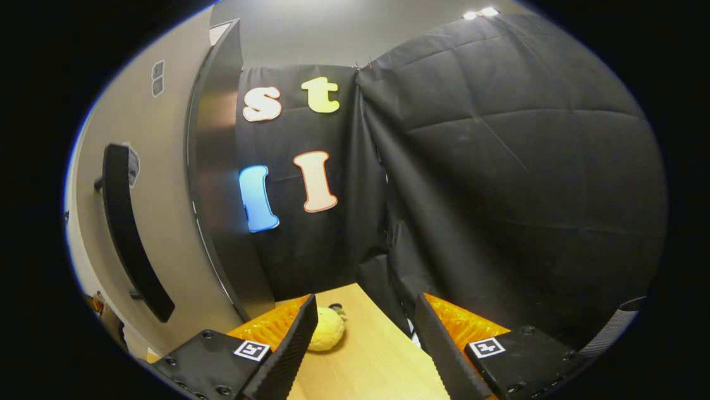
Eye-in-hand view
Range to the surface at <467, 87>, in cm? ~46.7 centimeters
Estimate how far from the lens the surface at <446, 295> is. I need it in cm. ~67.2 centimeters
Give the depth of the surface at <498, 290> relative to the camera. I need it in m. ~0.490 meters
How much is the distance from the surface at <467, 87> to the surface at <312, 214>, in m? ~0.861 meters
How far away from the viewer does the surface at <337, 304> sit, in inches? ~26.5 inches
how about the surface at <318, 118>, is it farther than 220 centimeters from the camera no
